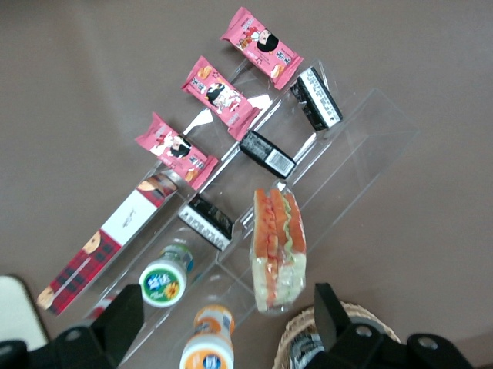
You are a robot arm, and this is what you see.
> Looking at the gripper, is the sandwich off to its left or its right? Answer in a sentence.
Relative to the end effector, the sandwich falls on the right.
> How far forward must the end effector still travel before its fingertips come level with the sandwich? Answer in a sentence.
Only counting the approach direction, the sandwich is forward of the fingertip plane by 116 millimetres.
